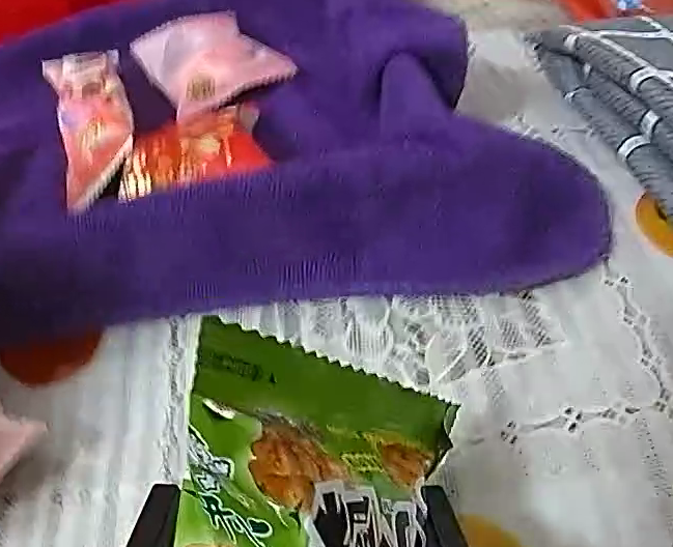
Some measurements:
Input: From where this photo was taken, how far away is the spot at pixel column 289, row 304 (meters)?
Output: 0.17 m
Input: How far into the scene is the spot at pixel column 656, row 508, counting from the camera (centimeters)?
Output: 12 cm
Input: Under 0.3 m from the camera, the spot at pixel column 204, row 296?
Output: Yep
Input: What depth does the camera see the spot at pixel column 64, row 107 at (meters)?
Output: 0.23 m
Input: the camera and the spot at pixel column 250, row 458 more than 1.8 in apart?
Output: Yep
